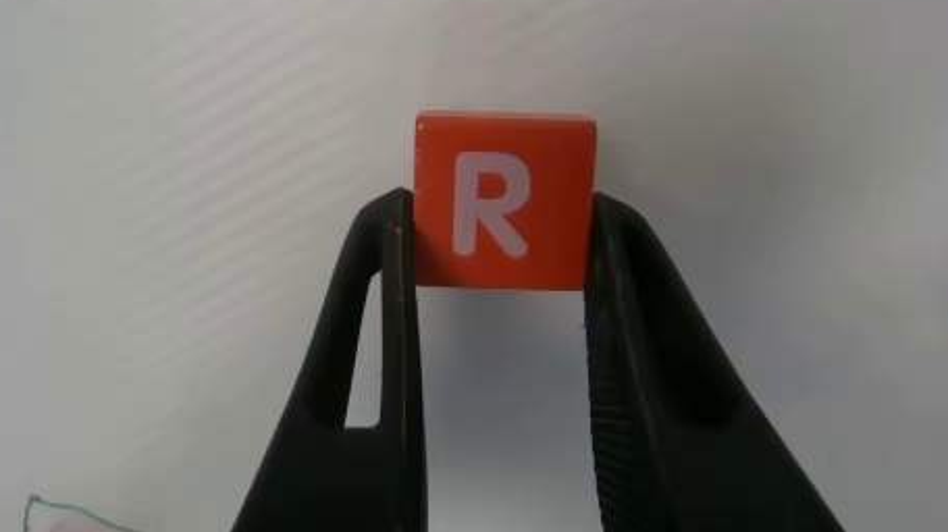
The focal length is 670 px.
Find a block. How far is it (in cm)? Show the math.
Position in the image: (506, 163)
Endpoints: (413, 198), (590, 203)
Size in the image = sqrt((590 - 413)^2 + (203 - 198)^2) = 177 px
Real size: about 3.0 cm
Distance from the camera = focal length * real size / size in the image = 670 * 3.0 / 177 = 11.4 cm
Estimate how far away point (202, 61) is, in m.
0.14
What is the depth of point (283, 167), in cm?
15.0
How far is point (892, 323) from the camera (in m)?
0.15
